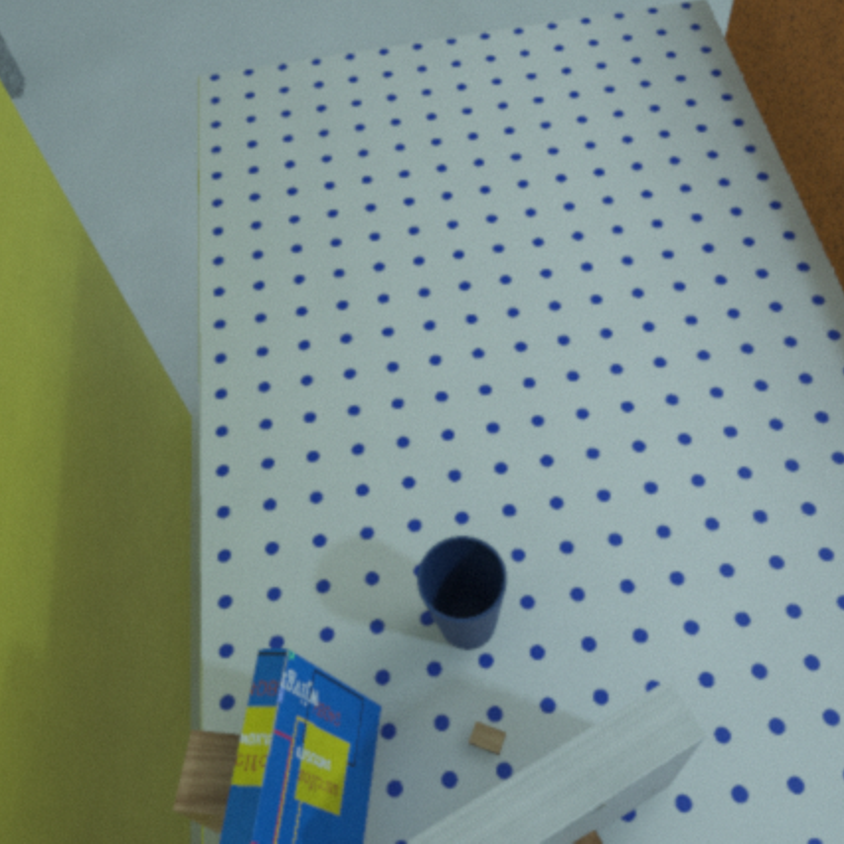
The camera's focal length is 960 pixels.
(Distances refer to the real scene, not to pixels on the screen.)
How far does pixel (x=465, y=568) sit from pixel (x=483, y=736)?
~14.2 cm.

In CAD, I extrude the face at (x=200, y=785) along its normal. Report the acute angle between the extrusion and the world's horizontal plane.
~90 degrees.

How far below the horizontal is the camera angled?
~60 degrees.

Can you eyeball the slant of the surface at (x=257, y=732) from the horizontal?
~19 degrees.

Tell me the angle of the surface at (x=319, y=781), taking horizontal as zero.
~71 degrees.

